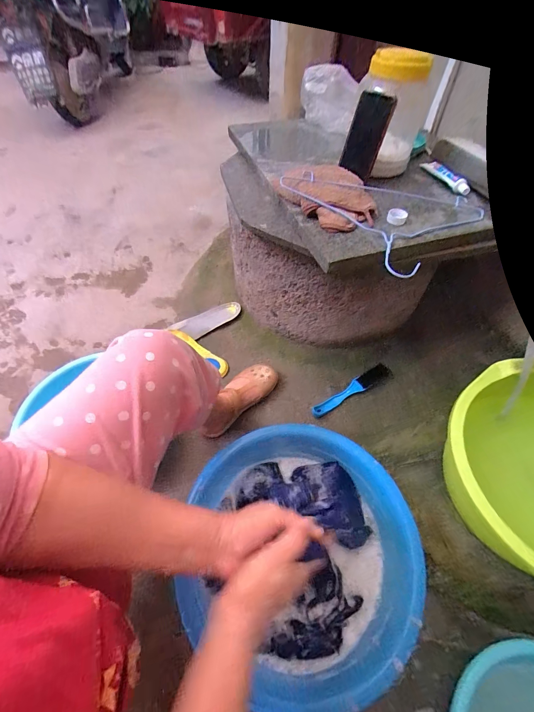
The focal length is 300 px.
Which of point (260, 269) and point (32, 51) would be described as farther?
point (32, 51)

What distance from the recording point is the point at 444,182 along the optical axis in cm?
65.0

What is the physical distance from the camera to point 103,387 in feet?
1.061

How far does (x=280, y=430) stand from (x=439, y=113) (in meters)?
0.975

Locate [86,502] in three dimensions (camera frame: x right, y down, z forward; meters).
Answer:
(-0.163, 0.132, 0.275)

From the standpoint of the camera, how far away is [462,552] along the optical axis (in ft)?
1.989

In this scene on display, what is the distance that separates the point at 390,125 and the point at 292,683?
95.1 centimetres

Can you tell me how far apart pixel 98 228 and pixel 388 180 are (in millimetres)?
1197

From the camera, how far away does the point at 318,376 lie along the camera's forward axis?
0.817 m

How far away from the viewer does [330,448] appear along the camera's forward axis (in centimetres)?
59.8

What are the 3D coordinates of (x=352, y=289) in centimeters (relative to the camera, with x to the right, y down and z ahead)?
(19.4, -15.1, 69.2)

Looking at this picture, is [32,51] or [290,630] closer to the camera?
[290,630]

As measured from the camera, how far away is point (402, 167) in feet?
2.270

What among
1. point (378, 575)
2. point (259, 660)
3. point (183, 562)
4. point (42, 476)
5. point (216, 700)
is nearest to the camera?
point (216, 700)

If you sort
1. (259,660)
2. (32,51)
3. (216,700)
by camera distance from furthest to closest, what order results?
(32,51) → (259,660) → (216,700)

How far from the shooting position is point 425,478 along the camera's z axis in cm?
68.8

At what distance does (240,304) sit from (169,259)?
1.696ft

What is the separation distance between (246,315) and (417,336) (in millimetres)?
478

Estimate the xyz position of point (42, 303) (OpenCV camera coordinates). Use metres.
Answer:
(-0.798, -0.187, 1.083)

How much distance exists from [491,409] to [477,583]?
341mm

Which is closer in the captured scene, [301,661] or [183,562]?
[183,562]

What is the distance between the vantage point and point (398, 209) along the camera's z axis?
577mm

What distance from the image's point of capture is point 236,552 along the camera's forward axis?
11.79 inches
